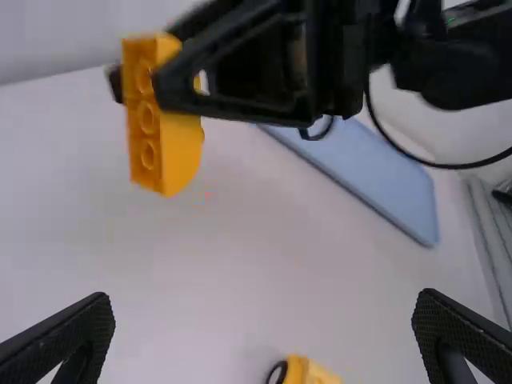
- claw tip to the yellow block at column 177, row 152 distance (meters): 0.077
